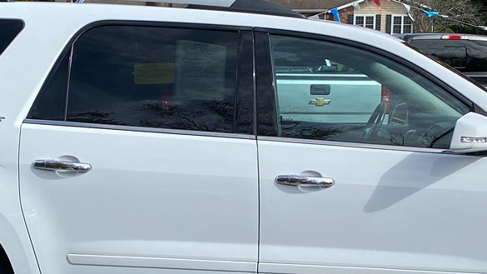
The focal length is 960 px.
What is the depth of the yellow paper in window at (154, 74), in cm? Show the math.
Opposite edges: (133, 73), (176, 73)
True size ≈ 19.5 cm
Size in pixels = 176 - 133 = 43 px
Depth = focal length × true size / size in pixels = 960 × 19.5 / 43 = 435.3 cm
